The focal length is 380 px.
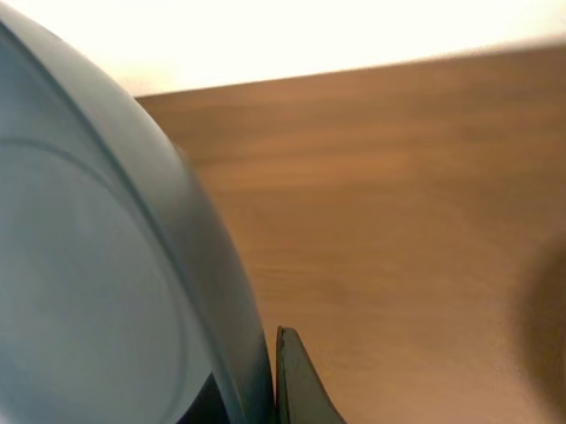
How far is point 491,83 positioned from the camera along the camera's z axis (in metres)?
0.422

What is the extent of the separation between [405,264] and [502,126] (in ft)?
0.580

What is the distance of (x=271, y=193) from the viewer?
42.3cm

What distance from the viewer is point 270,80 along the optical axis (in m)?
0.478

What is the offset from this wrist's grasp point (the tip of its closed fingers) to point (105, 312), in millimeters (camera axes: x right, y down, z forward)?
(-57, 2, 39)

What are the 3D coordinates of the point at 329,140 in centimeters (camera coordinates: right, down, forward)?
(5.1, -8.0, 43.3)

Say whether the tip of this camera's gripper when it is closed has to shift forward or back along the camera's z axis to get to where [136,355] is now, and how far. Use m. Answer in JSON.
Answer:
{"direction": "forward", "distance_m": 0.041}

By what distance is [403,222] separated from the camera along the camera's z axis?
0.386m

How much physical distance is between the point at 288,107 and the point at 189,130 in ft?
0.415

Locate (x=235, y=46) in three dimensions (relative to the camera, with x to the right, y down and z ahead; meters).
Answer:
(-0.055, -0.190, 0.434)

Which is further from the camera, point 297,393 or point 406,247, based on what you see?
point 406,247

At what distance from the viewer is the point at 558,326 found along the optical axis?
1.095ft

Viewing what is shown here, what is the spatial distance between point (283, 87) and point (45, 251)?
38.8 centimetres

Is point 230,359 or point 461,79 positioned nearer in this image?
point 230,359

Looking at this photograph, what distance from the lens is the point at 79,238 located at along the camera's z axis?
4.88 inches

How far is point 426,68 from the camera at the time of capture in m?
0.443

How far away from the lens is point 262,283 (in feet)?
1.279

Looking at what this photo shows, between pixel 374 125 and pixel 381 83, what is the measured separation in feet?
0.187

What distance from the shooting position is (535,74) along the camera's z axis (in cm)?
41.7

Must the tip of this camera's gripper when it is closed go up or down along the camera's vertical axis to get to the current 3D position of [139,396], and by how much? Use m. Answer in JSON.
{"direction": "down", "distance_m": 0.036}

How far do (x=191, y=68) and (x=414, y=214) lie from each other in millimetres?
313

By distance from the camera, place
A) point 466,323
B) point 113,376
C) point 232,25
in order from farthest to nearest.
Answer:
1. point 232,25
2. point 466,323
3. point 113,376

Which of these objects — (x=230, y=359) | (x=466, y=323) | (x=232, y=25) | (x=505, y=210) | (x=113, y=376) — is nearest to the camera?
(x=230, y=359)

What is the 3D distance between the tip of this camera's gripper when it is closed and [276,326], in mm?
288

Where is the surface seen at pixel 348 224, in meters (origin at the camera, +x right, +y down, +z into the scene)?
(0.066, 0.013, 0.396)

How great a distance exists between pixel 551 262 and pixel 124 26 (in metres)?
0.481

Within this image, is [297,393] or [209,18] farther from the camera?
[209,18]
